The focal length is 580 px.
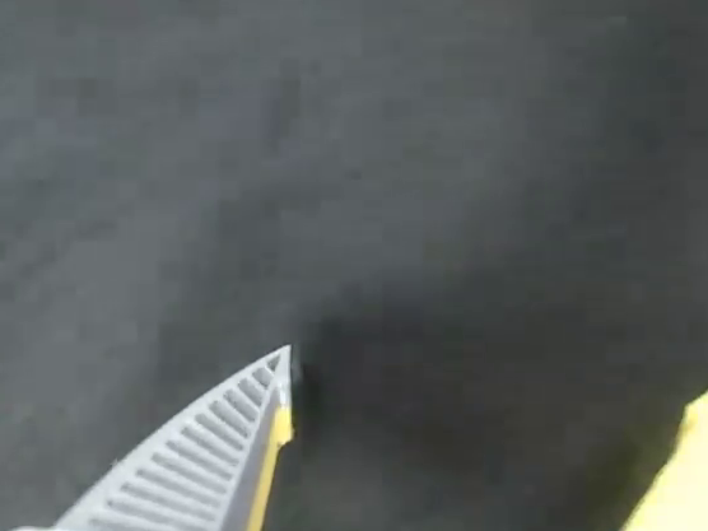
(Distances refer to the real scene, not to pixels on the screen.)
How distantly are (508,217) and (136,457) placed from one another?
0.091 meters

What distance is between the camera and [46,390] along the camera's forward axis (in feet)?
0.414

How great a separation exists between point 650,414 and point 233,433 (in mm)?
102

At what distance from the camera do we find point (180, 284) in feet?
0.415

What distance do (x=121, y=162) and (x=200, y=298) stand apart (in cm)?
3.4

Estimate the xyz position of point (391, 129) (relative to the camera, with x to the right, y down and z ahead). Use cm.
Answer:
(0.8, -3.0, 12.8)

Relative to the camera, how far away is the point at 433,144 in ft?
0.424

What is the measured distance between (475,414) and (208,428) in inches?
2.62

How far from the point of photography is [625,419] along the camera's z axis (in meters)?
0.142

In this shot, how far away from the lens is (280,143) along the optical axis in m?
0.126

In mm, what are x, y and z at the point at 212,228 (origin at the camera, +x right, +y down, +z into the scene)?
(-31, -8, 126)

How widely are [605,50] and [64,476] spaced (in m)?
0.154

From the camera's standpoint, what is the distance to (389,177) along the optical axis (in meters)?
0.129

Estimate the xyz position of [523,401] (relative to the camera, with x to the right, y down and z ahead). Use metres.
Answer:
(0.040, 0.032, 0.138)

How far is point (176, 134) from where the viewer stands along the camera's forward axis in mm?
123

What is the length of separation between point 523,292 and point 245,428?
2.81 inches

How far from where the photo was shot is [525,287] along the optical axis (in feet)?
0.443

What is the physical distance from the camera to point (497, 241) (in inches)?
5.24
